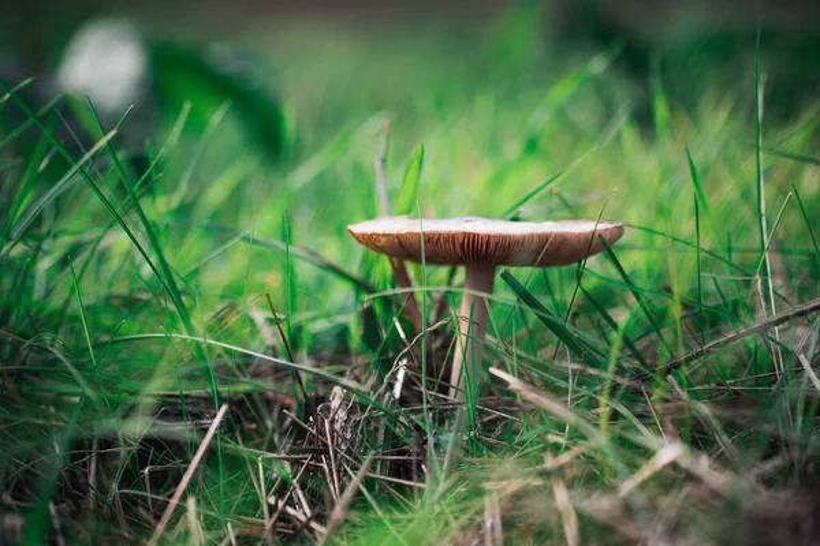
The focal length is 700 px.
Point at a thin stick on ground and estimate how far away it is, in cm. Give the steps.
Pixel: (287, 348)
Edge pixels: (265, 292), (306, 401)
Apparent size = √((306 - 265)² + (401 - 292)²) = 116 px
Real size ≈ 3.4 cm
Depth = focal length · real size / apparent size = 700 · 3.4 / 116 = 20.5 cm
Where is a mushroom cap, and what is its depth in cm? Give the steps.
Pixel: (484, 239)
Edge pixels: (350, 234), (615, 239)
Apparent size = √((615 - 350)² + (239 - 234)²) = 265 px
Real size ≈ 7.7 cm
Depth = focal length · real size / apparent size = 700 · 7.7 / 265 = 20.3 cm
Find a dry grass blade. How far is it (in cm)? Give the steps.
Pixel: (547, 404)
Edge pixels: (491, 367), (602, 438)
Apparent size = √((602 - 491)² + (438 - 367)²) = 132 px
Real size ≈ 3.2 cm
Depth = focal length · real size / apparent size = 700 · 3.2 / 132 = 17.0 cm
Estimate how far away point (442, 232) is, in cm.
19.6
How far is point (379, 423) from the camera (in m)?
0.203
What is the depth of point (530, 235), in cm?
19.4
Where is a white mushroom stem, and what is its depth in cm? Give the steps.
Pixel: (472, 328)
Edge pixels: (458, 399), (483, 265)
Apparent size = √((483 - 458)² + (399 - 265)²) = 136 px
Real size ≈ 4.4 cm
Depth = focal length · real size / apparent size = 700 · 4.4 / 136 = 22.6 cm
